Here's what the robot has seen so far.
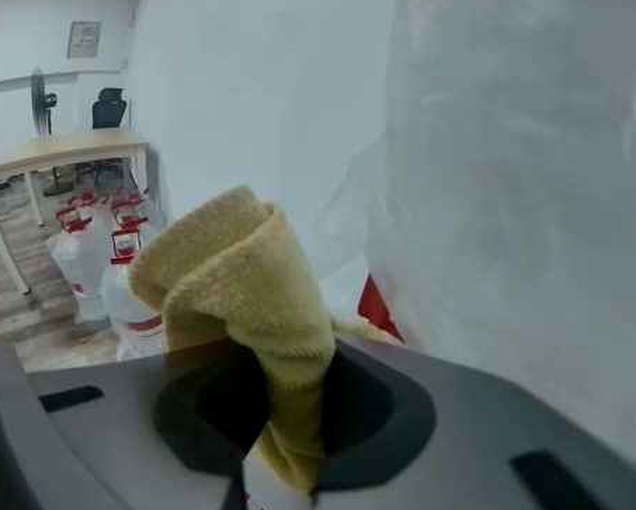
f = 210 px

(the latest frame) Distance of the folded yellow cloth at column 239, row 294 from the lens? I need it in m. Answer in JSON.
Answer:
{"estimate_m": 0.069}
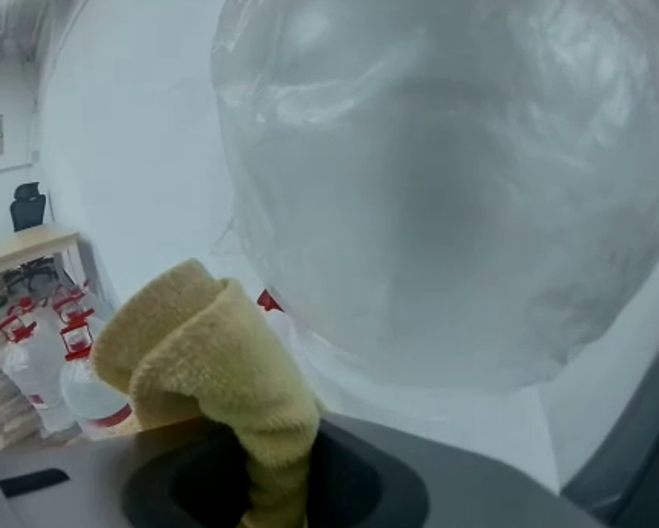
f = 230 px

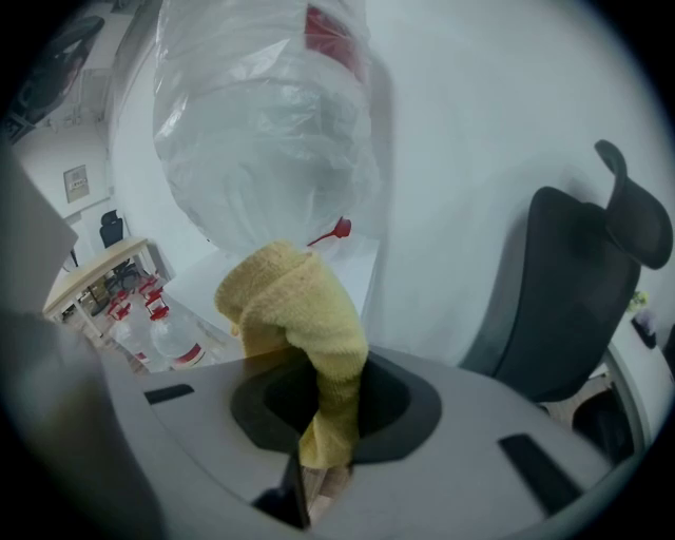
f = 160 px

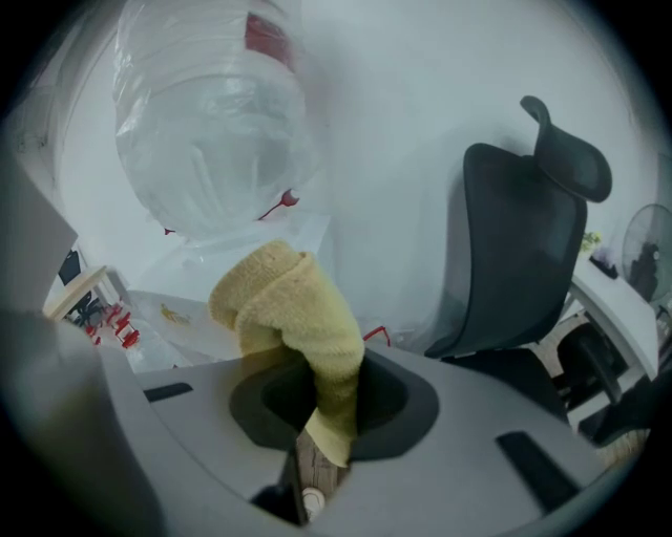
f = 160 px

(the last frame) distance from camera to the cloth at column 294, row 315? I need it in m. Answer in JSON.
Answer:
{"estimate_m": 0.072}
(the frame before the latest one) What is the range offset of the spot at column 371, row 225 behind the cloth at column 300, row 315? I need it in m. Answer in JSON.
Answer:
{"estimate_m": 0.228}
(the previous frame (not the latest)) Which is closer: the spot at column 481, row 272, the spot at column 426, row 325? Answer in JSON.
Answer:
{"estimate": "spot at column 481, row 272"}
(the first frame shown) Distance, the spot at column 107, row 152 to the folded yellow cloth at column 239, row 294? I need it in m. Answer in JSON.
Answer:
{"estimate_m": 1.328}
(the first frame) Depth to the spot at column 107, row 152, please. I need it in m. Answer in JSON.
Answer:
{"estimate_m": 0.709}
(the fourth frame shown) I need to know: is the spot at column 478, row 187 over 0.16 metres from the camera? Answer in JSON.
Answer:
{"estimate": true}
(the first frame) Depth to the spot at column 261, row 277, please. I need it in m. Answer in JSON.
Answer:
{"estimate_m": 0.071}
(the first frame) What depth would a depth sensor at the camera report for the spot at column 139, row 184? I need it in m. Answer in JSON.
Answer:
{"estimate_m": 0.924}
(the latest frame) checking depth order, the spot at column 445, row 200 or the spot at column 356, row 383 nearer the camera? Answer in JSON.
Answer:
{"estimate": "spot at column 356, row 383"}
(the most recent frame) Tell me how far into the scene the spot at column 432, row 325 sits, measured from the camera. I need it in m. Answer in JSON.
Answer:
{"estimate_m": 0.505}
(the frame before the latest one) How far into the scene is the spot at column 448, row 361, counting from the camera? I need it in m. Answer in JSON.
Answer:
{"estimate_m": 0.422}
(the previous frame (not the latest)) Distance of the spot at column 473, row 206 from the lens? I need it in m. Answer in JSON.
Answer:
{"estimate_m": 0.227}
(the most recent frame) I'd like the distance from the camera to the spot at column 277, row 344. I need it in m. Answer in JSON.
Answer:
{"estimate_m": 0.083}
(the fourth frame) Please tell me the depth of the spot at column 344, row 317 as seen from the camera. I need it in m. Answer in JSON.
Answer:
{"estimate_m": 0.080}
